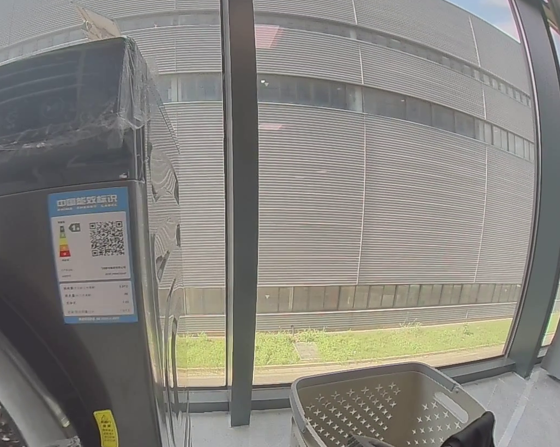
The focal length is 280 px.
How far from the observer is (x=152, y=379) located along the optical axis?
0.203 metres

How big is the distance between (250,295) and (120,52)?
2.083ft

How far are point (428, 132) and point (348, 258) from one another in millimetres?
541

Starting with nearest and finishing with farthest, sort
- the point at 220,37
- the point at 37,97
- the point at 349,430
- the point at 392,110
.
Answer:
the point at 37,97
the point at 349,430
the point at 220,37
the point at 392,110

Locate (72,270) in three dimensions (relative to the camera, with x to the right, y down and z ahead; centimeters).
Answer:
(-15.8, 3.0, 17.9)

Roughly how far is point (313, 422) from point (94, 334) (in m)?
0.553

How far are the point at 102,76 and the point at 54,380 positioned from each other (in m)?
0.246

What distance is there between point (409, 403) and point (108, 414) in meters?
0.691

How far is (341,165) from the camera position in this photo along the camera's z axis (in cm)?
91.7

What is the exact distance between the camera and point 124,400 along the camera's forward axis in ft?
0.633

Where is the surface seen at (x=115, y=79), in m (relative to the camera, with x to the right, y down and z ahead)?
(-0.111, -0.113, 0.182)

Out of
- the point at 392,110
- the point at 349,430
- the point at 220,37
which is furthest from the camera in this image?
the point at 392,110

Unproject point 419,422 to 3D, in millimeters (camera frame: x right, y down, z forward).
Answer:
(371, 450, 568)

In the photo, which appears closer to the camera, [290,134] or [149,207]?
[149,207]

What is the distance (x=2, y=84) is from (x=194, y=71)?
0.721m

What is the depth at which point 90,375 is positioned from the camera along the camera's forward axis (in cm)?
18.4

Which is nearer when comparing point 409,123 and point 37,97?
point 37,97

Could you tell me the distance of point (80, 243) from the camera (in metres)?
0.180

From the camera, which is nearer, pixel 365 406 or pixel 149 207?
pixel 149 207

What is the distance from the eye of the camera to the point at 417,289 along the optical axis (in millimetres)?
1039

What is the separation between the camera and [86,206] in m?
0.182

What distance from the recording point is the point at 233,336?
72.4 cm

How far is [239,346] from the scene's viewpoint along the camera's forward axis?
730 mm
